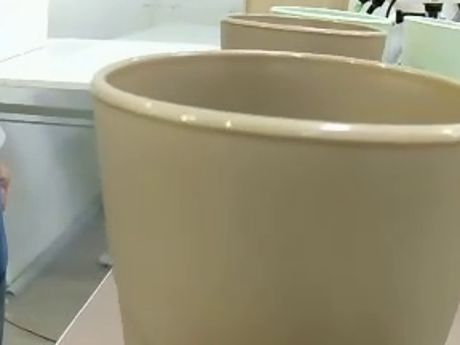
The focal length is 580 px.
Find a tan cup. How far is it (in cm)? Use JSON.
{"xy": [296, 200], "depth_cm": 7.1}
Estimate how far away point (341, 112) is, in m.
0.13
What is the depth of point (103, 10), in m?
2.62
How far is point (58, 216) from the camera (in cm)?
238.5
